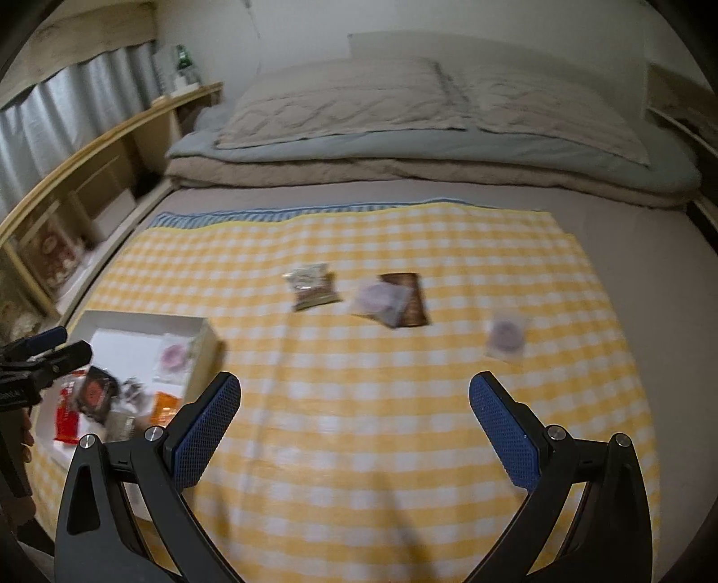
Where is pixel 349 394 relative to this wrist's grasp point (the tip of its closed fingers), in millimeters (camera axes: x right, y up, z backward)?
(-5, -71, -154)

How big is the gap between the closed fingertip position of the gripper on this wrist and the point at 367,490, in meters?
0.168

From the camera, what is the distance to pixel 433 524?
0.178 m

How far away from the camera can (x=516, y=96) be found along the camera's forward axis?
519mm

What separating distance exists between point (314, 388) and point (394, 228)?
0.946ft

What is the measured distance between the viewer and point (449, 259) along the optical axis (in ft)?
1.299

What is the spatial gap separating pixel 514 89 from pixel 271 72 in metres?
0.810

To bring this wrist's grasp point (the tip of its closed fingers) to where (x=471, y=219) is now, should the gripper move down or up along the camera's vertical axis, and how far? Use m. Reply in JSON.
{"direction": "up", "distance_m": 0.166}

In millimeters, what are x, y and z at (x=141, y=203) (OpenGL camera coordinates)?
(-689, 296, -674)

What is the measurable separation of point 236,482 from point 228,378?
0.213m

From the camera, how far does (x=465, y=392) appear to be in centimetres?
26.5

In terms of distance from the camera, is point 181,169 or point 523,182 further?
point 181,169

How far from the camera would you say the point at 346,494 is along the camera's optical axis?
0.209 meters

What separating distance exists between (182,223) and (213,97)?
693 mm

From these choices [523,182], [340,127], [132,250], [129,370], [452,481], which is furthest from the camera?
[340,127]

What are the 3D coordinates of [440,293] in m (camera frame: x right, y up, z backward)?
(0.117, 0.000, -0.358)

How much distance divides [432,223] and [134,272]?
0.598 metres

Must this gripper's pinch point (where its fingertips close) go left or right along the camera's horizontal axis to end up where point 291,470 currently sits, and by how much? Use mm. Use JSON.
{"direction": "left", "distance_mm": 62}

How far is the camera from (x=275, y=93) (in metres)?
0.652

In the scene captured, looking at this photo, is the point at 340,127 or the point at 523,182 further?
the point at 340,127

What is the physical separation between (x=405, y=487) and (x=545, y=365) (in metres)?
0.210

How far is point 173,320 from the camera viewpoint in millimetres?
332

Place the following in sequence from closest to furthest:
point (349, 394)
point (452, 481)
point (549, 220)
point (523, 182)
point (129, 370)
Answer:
point (452, 481), point (349, 394), point (129, 370), point (549, 220), point (523, 182)

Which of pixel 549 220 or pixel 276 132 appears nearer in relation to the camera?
pixel 549 220

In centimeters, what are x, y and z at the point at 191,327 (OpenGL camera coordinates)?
(-22.2, -4.5, -33.4)

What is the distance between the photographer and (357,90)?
0.617 meters

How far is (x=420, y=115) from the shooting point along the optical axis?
1.931 ft
